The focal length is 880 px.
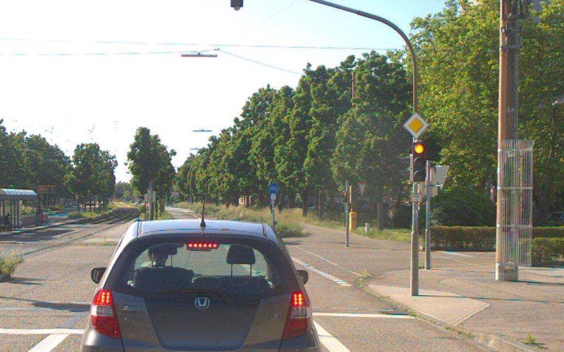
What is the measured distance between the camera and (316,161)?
6653 cm

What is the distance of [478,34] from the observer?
55.2 metres

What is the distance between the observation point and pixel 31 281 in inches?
838

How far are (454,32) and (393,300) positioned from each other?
41222 mm

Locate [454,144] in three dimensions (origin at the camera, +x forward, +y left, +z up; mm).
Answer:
(57147, -10955, 1871)

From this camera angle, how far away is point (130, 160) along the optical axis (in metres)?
56.5

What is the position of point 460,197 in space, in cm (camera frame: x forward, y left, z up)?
(5140, -1027, -119)

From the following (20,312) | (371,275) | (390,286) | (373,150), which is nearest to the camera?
(20,312)

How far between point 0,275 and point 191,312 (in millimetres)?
17175

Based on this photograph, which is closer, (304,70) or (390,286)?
(390,286)

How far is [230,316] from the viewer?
5776 millimetres

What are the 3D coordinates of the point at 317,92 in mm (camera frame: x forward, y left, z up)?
(67667, -2711, 6076)

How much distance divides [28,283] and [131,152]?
36086mm

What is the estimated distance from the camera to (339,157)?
5616cm

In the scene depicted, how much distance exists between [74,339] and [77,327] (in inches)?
44.6

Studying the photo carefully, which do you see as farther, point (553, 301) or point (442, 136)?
point (442, 136)

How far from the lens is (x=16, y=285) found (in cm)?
1992

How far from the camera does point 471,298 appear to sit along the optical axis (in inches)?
702

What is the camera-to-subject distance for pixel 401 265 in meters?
30.2

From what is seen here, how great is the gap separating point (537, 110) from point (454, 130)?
8021 millimetres

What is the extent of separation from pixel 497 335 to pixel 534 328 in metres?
1.04

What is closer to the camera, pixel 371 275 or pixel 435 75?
pixel 371 275

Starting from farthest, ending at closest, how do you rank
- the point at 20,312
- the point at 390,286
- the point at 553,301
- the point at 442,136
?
the point at 442,136, the point at 390,286, the point at 553,301, the point at 20,312
